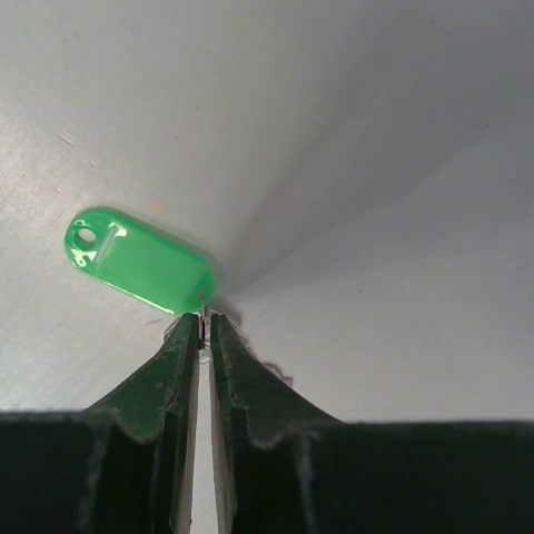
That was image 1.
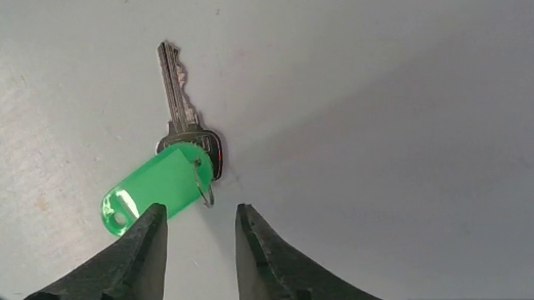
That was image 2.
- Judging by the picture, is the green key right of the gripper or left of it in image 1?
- left
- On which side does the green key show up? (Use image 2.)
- left
